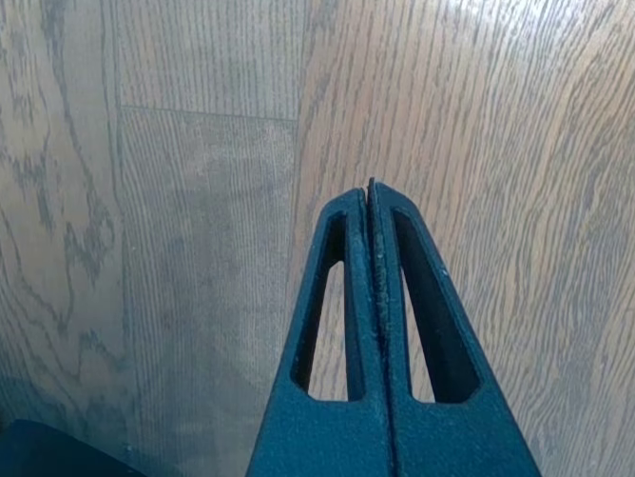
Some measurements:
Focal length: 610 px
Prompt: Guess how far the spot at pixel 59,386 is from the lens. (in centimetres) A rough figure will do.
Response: 52

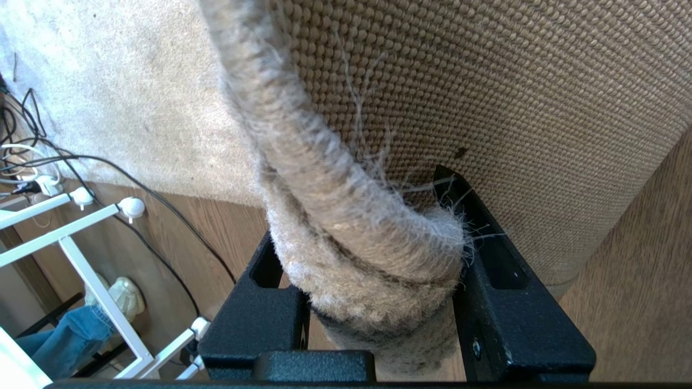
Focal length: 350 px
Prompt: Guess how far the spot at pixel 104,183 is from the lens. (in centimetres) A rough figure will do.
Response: 82

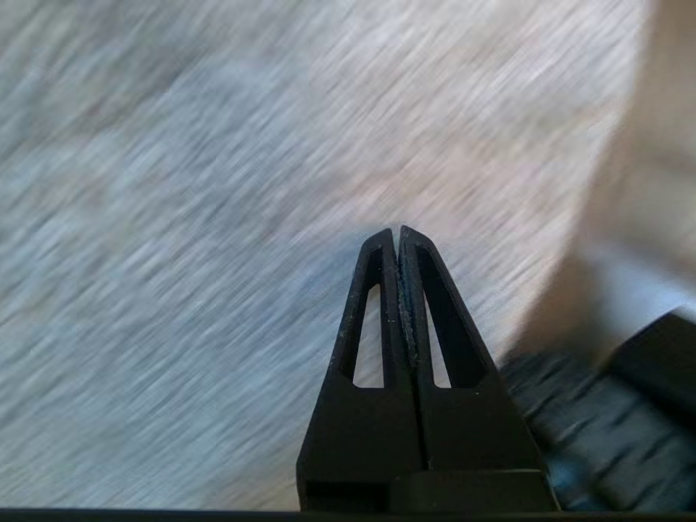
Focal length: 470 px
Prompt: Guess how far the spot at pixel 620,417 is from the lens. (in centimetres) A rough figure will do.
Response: 28

